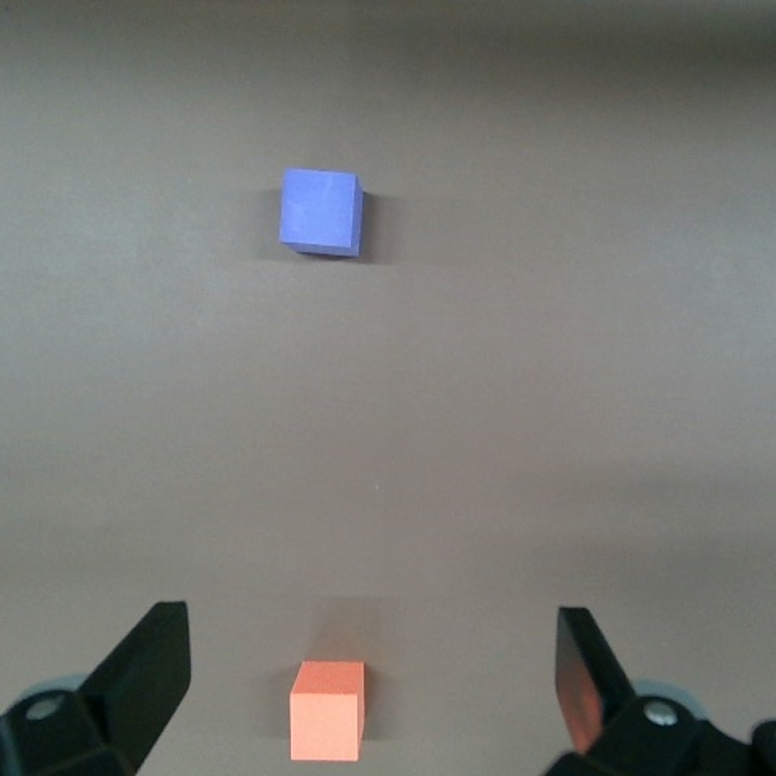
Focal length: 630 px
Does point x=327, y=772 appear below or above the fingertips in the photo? Point x=327, y=772 appears below the fingertips in the photo.
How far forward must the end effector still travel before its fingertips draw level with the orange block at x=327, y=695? 36.3 cm ahead.
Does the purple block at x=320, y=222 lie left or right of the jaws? Pretty sure it's left.
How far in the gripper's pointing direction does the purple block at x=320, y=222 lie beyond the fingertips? 37.2 cm or so.
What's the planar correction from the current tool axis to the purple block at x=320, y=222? The sideways and vertical offset from the gripper's axis to the purple block at x=320, y=222 is 6.7 cm left and 15.6 cm up.
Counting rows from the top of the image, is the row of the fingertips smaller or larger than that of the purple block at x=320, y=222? The row number is larger for the fingertips.
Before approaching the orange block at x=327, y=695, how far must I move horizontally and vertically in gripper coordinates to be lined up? Move the gripper 6.8 cm left and 25.6 cm down.
